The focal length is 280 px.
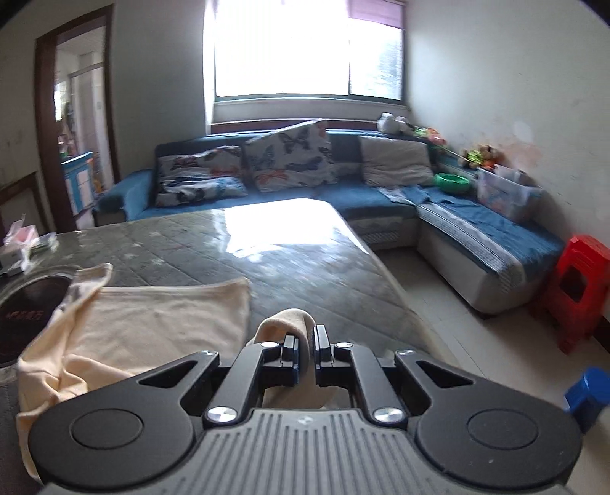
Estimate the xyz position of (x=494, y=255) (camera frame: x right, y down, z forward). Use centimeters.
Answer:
(89.8, -4.3, 113.8)

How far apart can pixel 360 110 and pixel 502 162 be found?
5.185ft

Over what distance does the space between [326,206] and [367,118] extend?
8.319 ft

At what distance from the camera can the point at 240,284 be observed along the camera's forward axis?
1.232 ft

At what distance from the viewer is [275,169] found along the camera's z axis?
191.6 cm

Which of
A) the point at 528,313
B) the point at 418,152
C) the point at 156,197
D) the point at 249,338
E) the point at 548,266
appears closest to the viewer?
the point at 249,338

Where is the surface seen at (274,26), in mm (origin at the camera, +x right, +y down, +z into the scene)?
(-319, -2394, 2081)

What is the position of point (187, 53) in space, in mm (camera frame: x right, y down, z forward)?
(-885, -1578, 1544)

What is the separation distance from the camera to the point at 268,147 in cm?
188.1

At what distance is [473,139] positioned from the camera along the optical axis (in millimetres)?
1903

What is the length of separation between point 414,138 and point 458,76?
2.493ft

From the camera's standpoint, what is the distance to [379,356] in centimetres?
28.2

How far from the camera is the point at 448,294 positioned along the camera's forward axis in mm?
1473

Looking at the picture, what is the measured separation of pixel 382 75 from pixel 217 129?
193.4 centimetres

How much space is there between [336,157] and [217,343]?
2052 millimetres

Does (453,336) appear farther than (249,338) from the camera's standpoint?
Yes

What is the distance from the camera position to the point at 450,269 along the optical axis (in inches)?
57.10

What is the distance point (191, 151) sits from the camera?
6.070 ft

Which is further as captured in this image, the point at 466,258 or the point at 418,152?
the point at 418,152

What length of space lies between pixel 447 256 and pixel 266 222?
4.164 ft

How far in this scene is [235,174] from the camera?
1888 mm

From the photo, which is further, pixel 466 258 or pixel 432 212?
pixel 432 212

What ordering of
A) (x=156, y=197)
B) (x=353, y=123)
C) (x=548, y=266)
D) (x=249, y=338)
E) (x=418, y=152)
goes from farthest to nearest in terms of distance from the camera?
(x=353, y=123), (x=418, y=152), (x=156, y=197), (x=548, y=266), (x=249, y=338)
